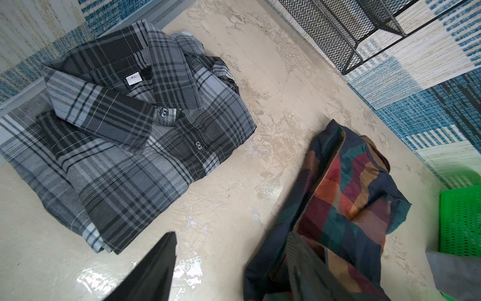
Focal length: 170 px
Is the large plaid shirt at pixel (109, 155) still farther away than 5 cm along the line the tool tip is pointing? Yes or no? Yes.
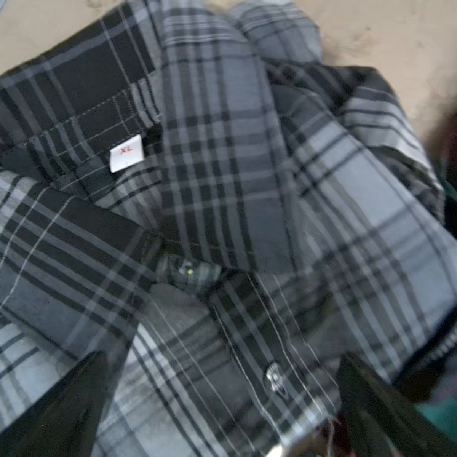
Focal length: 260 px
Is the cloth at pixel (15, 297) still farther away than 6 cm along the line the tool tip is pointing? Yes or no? No.
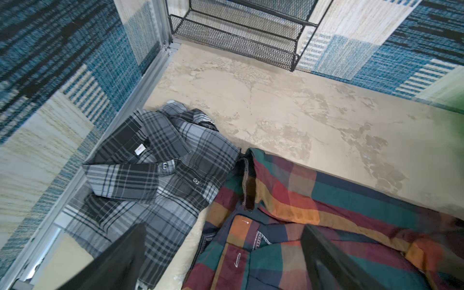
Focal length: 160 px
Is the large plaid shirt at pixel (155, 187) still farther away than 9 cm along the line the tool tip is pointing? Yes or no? Yes.
